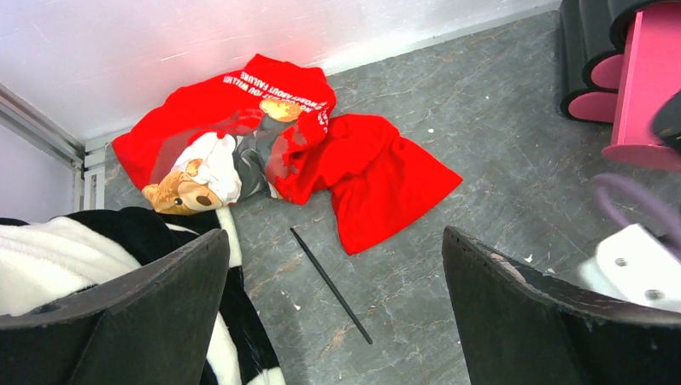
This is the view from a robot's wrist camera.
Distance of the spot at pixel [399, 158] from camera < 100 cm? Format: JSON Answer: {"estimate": true}
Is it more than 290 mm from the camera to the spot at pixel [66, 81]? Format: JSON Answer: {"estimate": true}
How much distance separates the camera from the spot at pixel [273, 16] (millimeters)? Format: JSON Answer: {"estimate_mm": 496}
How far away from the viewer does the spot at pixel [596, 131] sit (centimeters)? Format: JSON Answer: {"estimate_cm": 47.7}
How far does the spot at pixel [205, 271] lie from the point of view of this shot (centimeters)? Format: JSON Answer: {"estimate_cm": 12.1}
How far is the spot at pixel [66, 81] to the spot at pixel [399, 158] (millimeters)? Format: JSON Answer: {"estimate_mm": 455}
